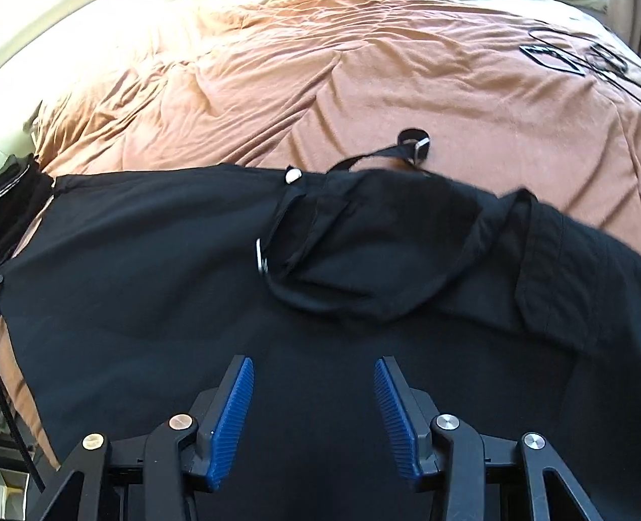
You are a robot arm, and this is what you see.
Question: Which object lies further away from the lens, the spot at pixel (440, 431) or the buckle seen at (418, 142)? Return JSON.
Answer: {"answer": "buckle seen at (418, 142)"}

Question: depth from camera for the orange bedspread seen at (368, 71)
Answer in mm. Return JSON.
Answer: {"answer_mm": 330}

Question: What's the z-distance of the snap button seen at (291, 176) from the camera? Answer in mm. Return JSON.
Answer: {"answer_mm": 222}

Question: Let me know the depth of the spot at pixel (137, 418). Answer in mm. Return JSON.
Answer: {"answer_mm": 157}

Question: Compared with the spot at pixel (475, 131), is the spot at pixel (292, 374) farther from the camera? Return JSON.
Answer: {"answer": false}

Question: Guess how far the spot at pixel (544, 151) is from the lens. Answer in mm. Return JSON.
Answer: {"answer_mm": 219}

